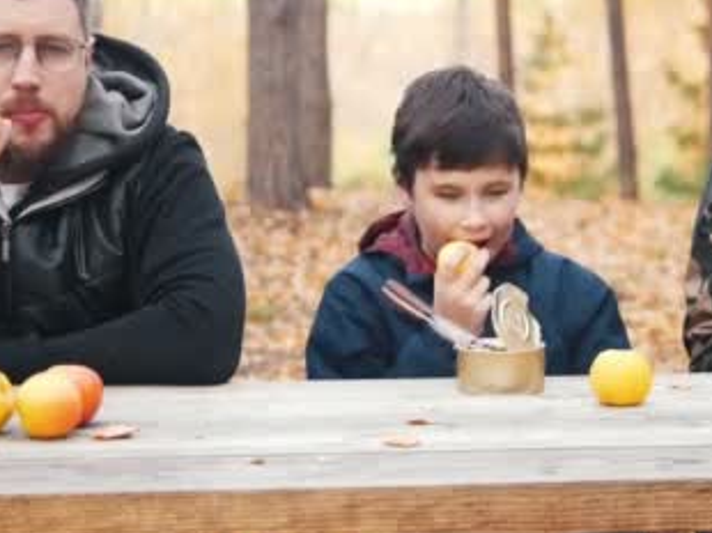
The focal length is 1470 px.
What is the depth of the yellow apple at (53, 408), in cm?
223.0
